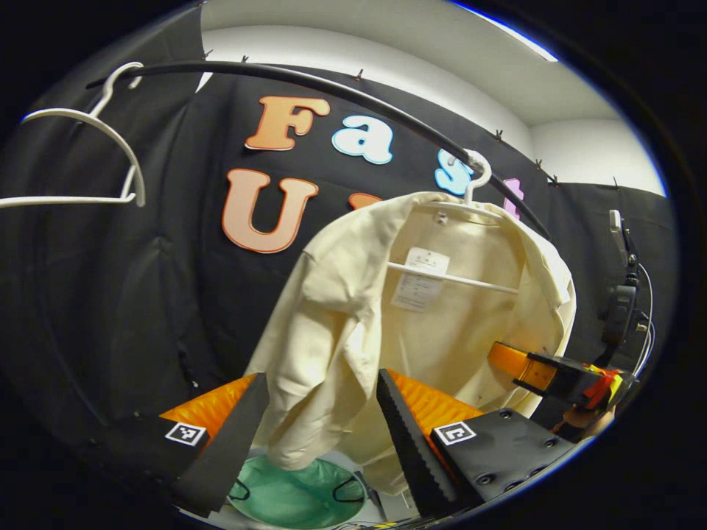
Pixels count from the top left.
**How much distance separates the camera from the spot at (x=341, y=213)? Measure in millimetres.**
778 millimetres

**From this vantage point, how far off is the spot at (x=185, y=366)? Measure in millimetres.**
765 millimetres

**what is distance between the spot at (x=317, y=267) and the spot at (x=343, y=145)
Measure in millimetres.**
696 millimetres

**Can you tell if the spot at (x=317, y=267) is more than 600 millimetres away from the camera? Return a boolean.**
False

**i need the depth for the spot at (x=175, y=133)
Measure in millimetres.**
575 millimetres

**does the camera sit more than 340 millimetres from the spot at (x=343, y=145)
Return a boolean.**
True

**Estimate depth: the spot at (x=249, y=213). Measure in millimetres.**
729 millimetres

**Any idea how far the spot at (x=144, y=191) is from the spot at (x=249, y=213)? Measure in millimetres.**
412 millimetres

